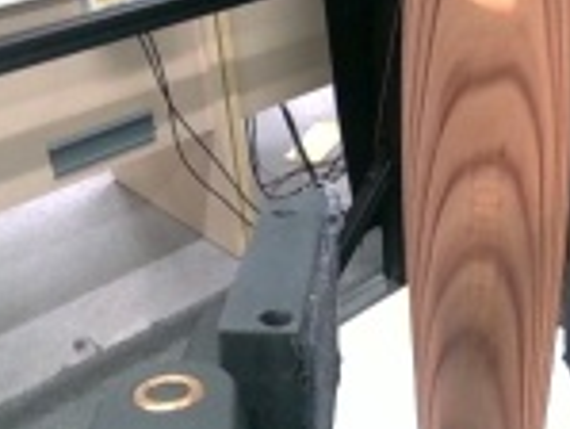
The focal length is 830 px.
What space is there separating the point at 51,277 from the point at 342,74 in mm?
803

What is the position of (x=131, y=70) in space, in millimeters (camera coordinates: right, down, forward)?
(-275, -263, 1544)

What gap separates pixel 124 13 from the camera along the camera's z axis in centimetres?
115.5

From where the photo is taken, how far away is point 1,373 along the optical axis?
5.282 ft

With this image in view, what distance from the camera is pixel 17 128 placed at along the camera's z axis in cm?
145.7

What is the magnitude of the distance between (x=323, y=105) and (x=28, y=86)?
953mm

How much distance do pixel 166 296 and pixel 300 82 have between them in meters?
0.535

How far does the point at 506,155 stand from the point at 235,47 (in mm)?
1603

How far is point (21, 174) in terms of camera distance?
1491 millimetres

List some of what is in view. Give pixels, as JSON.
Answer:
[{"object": "handle", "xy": [491, 135]}]

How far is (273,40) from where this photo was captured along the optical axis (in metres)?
1.708

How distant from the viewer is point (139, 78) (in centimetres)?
156.2

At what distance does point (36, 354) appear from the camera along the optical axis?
1650 mm

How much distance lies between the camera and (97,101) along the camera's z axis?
1.526 metres

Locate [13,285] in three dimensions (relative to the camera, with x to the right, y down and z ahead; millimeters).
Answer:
(-581, 153, 1853)
